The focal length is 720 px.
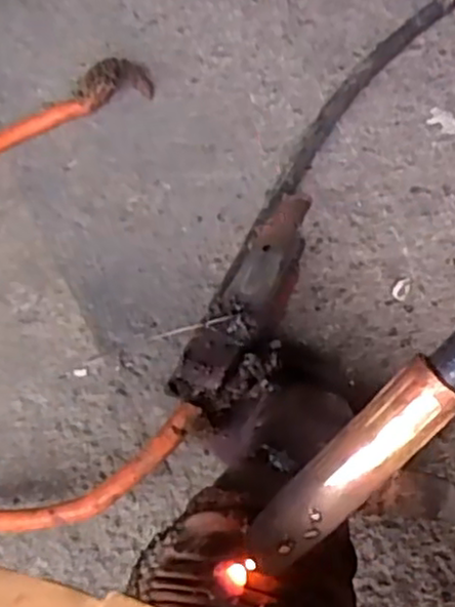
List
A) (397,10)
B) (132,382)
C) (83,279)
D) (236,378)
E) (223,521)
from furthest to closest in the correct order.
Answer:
(397,10)
(83,279)
(132,382)
(236,378)
(223,521)

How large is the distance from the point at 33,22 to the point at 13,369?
0.997ft

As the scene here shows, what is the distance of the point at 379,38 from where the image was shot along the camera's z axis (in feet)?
1.835

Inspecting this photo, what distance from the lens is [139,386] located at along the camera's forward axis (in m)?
0.416

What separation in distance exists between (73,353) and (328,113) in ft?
0.772

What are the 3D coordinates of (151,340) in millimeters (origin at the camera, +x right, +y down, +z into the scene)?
(-45, 24, 432)

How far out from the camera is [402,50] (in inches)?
21.44

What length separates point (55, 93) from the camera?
21.94 inches

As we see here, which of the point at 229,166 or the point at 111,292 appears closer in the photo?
the point at 111,292

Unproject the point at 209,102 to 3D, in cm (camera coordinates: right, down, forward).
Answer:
(-1.1, -13.8, 54.6)

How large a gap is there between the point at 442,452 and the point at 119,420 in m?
0.178

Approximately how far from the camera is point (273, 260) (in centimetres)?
39.6

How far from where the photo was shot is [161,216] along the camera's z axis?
1.590 ft

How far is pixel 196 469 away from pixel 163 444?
0.048 m

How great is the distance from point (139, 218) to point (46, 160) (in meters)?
0.087

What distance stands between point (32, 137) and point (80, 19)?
0.120 meters

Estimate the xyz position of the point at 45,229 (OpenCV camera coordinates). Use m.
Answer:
(-0.115, -0.044, 0.487)

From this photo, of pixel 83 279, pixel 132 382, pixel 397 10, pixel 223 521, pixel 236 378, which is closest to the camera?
pixel 223 521

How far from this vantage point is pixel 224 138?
52.0cm

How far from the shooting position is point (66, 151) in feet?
1.728

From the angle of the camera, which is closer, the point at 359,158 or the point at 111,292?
the point at 111,292

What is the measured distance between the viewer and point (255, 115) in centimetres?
53.1

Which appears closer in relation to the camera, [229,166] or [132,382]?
[132,382]
